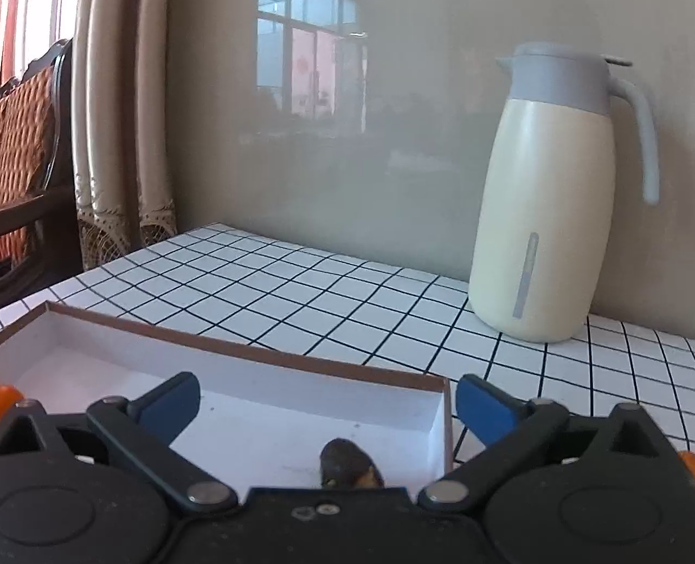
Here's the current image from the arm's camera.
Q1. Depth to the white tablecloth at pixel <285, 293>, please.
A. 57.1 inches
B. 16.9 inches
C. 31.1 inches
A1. B.

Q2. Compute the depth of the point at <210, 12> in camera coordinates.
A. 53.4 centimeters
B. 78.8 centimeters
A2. A.

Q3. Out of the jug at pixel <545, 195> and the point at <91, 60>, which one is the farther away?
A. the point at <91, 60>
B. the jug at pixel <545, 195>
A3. A.

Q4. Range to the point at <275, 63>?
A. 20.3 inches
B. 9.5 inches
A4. A.

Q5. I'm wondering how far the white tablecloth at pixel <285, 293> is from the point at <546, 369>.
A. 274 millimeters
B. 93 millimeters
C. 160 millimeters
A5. A.

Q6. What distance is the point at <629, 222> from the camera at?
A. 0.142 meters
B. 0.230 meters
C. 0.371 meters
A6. C.

